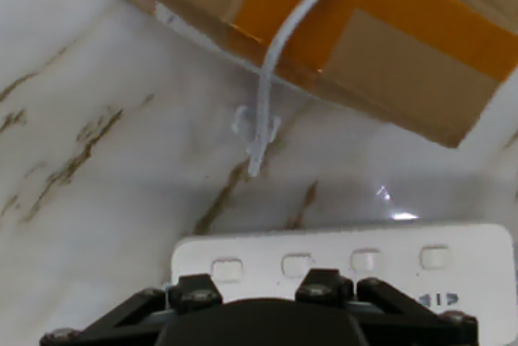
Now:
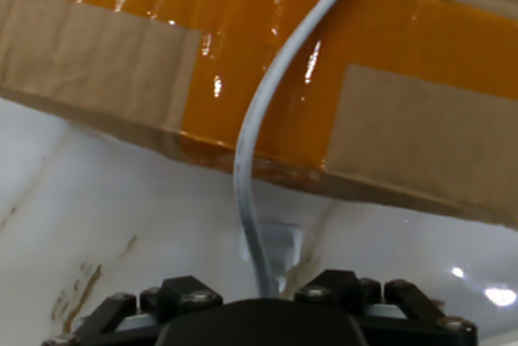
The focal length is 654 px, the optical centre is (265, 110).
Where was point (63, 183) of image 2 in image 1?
[104, 40]
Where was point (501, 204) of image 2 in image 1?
[427, 121]
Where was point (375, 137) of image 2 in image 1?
[360, 59]
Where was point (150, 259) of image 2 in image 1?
[160, 114]
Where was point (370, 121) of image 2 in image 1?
[360, 48]
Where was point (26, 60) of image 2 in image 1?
out of view
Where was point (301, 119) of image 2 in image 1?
[315, 36]
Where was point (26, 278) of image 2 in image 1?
[63, 105]
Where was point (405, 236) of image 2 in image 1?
[353, 142]
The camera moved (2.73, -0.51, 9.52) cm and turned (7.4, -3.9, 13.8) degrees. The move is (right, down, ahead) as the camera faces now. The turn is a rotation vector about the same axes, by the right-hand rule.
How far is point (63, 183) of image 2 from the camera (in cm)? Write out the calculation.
Match in image 1: (104, 40)
Lens distortion: small
Corrected for the turn = (104, 40) rotated by (-7.4, 3.9, -13.8) degrees = (149, 159)
Shift in x = 149 − 63 = 86 px
Pixels from centre = 149 − 265 = -116 px
Depth = (focal length × move right − pixels from centre × move ahead) ÷ shift = (654 × 2.73 − (-116) × 9.52) ÷ 86 = (1785.42 − (-1104.32)) ÷ 86 = 2889.74 ÷ 86 = 33.6 cm
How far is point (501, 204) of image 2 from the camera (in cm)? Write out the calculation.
Match in image 1: (427, 121)
Lens distortion: small
Corrected for the turn = (427, 121) rotated by (-7.4, 3.9, -13.8) degrees = (484, 161)
Shift in y = 161 − 204 = -43 px
Pixels from centre = 161 − 110 = 51 px
Depth = (focal length × move down − pixels from centre × move ahead) ÷ shift = (654 × (-0.51) − 51 × 9.52) ÷ (-43) = (-333.54 − 485.52) ÷ (-43) = -819.06 ÷ (-43) = 19.0 cm
